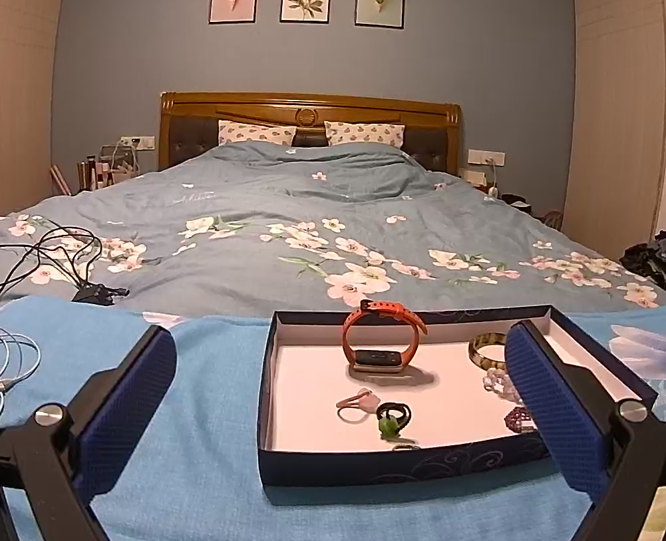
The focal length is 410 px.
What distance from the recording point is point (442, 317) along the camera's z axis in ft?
1.312

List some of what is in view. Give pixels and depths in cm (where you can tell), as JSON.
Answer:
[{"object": "orange watch", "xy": [380, 359], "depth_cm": 34.9}, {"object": "green charm", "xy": [392, 417], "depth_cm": 27.8}, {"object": "black cable", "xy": [23, 261]}, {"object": "shallow dark blue box", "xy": [402, 467], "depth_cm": 22.4}, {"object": "pink hair tie", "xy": [359, 404]}]

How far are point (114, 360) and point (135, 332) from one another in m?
0.054

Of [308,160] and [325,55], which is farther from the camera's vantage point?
[325,55]

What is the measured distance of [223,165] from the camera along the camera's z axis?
181.5cm

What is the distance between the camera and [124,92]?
2.214 m

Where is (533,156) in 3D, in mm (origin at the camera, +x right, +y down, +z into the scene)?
(1318, -711, 2384)

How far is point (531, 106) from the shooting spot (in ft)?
7.431

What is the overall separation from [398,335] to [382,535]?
0.737ft

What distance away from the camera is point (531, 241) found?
1.108m

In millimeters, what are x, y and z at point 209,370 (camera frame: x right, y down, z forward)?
(-104, 88, 332)

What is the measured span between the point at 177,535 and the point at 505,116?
2.657m

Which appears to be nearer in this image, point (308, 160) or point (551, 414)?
point (551, 414)

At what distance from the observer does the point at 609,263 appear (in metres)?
0.899

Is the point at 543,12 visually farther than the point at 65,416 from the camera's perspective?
Yes

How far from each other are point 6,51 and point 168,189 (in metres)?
1.697

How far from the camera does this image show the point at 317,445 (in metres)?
0.262

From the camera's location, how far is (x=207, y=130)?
85.95 inches
